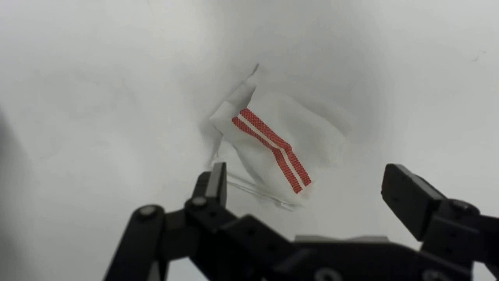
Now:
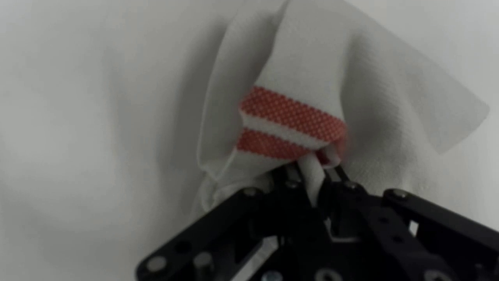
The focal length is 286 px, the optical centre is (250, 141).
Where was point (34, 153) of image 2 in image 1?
[202, 74]
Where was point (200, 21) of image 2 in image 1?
out of view
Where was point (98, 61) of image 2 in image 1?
[220, 25]
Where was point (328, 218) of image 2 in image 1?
on the gripper
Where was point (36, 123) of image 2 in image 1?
[201, 60]
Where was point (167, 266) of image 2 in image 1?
on the gripper
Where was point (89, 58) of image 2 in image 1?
[216, 25]
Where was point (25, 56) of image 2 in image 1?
[191, 31]
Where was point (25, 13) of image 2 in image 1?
[187, 12]
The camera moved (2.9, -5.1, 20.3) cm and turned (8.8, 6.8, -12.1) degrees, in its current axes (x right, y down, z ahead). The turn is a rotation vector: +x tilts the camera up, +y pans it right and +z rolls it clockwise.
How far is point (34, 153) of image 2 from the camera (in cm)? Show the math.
Match in image 1: (202, 74)
Lens distortion: small
Corrected for the turn = (202, 74) rotated by (-8.8, -6.8, 12.1) degrees = (179, 106)
Disparity in x = 179 - 34 = 145 px
Pixels from centre = 179 - 250 = -71 px
Depth = (focal length · move right - pixels from centre · move ahead) / disparity = (286 · 2.9 - (-71) · 20.3) / 145 = (829.4 - (-1441.3)) / 145 = 2270.7 / 145 = 15.7 cm
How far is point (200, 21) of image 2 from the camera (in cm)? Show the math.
Match in image 1: out of view, so can't triangulate
Estimated depth ≈ 16.0 cm
